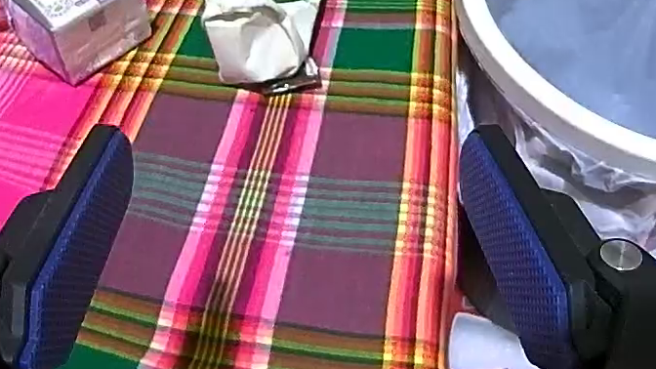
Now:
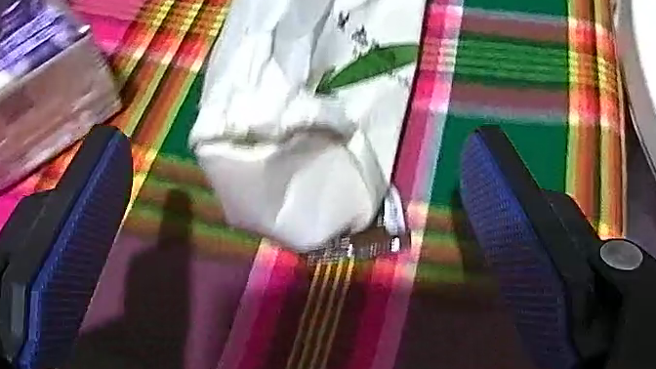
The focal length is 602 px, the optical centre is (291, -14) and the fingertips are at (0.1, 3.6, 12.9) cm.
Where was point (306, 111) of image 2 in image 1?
out of view
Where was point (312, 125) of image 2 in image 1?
[264, 6]
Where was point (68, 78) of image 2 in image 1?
[126, 8]
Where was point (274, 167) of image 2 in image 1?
[245, 31]
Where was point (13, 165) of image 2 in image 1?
[89, 63]
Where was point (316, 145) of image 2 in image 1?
[266, 21]
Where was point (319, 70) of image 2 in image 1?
out of view
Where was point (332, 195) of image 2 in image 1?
[276, 53]
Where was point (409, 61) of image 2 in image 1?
out of view
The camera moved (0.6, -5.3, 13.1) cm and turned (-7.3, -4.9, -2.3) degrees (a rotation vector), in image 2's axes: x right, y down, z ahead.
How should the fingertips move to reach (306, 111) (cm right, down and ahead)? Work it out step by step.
Match in image 1: out of view, so can't triangulate
Depth ~ 12.5 cm
Right of the camera = (x - centre x) * depth / focal length = (306 - 291) * 12.5 / 602 = 0.3 cm
Down from the camera = (y - centre y) * depth / focal length = (111 - (-14)) * 12.5 / 602 = 2.6 cm
Offset = (right, down, depth) - fingertips = (0.3, 2.6, 12.5) - (0.1, 3.6, 12.9) = (0.2, -1.0, -0.4) cm
Between the fingers? maybe
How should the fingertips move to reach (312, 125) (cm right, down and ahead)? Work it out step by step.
Match in image 1: (264, 6)
Lens distortion: small
With the camera's turn undone = (264, 6) rotated by (7.3, 4.9, 2.3) degrees = (316, -71)
Shift in y = -71 - 125 = -196 px
Pixels from centre = -71 - (-14) = -57 px
Depth = (focal length * move down - pixels from centre * move ahead) / shift = (602 * (-5.3) - (-57) * 13.1) / (-196) = (-3190.6 - (-746.7)) / (-196) = -2443.9 / (-196) = 12.5 cm
Right of the camera = (x - centre x) * depth / focal length = (312 - 291) * 12.5 / 602 = 0.4 cm
Down from the camera = (y - centre y) * depth / focal length = (125 - (-14)) * 12.5 / 602 = 2.9 cm
Offset = (right, down, depth) - fingertips = (0.4, 2.9, 12.5) - (0.1, 3.6, 12.9) = (0.3, -0.7, -0.4) cm
Between the fingers? yes
